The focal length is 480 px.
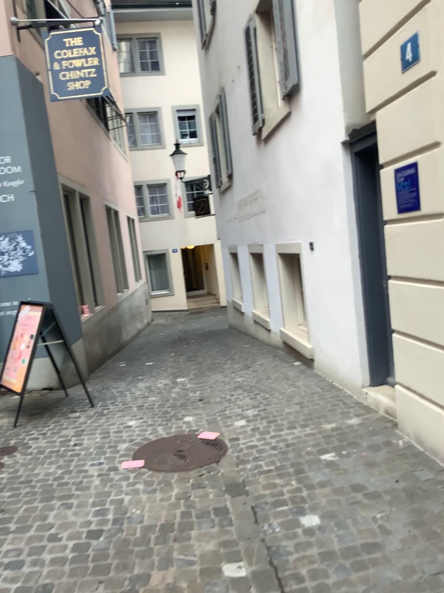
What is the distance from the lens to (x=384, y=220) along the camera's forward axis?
312 centimetres

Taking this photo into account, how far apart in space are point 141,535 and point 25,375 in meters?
2.68

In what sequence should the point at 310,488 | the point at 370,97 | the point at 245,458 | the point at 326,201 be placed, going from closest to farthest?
the point at 310,488 → the point at 370,97 → the point at 245,458 → the point at 326,201

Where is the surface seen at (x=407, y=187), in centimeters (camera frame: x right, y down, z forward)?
(109, -60, 285)

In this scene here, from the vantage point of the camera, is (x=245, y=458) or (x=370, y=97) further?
(x=245, y=458)

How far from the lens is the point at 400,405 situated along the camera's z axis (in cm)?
333

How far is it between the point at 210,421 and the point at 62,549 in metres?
1.88

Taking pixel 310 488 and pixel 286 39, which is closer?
pixel 310 488

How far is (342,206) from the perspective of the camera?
4.06 m

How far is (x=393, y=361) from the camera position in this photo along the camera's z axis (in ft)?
10.8

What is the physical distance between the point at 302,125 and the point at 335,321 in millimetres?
1894

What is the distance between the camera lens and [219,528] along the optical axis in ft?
8.46

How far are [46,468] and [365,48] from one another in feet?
11.9

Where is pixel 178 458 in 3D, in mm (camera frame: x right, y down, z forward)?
(-308, 1208, 3480)

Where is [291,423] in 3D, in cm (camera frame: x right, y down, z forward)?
(56, 107, 388)

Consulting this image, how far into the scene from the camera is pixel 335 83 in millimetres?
3912

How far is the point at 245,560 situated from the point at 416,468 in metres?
1.23

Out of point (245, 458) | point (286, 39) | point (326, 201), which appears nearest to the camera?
point (245, 458)

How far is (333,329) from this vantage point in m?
4.60

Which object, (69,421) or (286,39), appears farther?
(286,39)

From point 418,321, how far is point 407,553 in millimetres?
1305

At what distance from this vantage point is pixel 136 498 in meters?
2.95

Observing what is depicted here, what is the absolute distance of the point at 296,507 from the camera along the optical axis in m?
2.69
